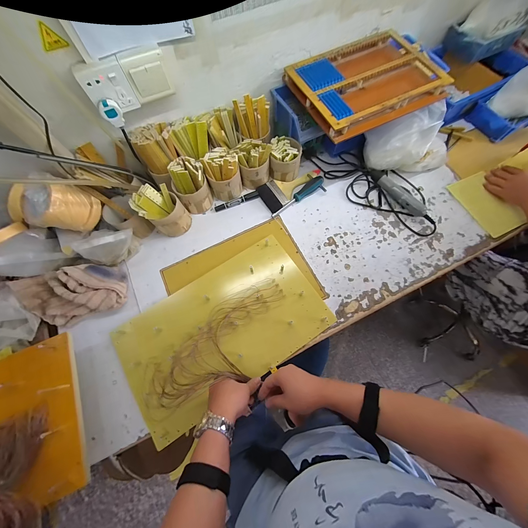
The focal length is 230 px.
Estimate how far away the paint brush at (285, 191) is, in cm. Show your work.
Opposite edges: (262, 201), (320, 171)
True span across the view: about 20.6 cm
Apparent span = sqrt((320 - 262)^2 + (201 - 171)^2) = 65 px
Distance from the camera = focal length * true span / apparent span = 230 * 20.6 / 65 = 72.9 cm
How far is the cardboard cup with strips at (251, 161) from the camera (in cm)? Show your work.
Opposite edges: (251, 139), (251, 189)
True span across the view: about 15.2 cm
Apparent span = 189 - 139 = 50 px
Distance from the camera = focal length * true span / apparent span = 230 * 15.2 / 50 = 69.9 cm
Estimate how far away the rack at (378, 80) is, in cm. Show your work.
Opposite edges: (304, 107), (431, 54)
True span across the view: about 37.6 cm
Apparent span = sqrt((431 - 304)^2 + (107 - 54)^2) = 138 px
Distance from the camera = focal length * true span / apparent span = 230 * 37.6 / 138 = 62.7 cm
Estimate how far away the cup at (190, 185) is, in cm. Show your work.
Opposite edges: (180, 156), (200, 214)
True span across the view: about 17.6 cm
Apparent span = sqrt((200 - 180)^2 + (214 - 156)^2) = 61 px
Distance from the camera = focal length * true span / apparent span = 230 * 17.6 / 61 = 66.4 cm
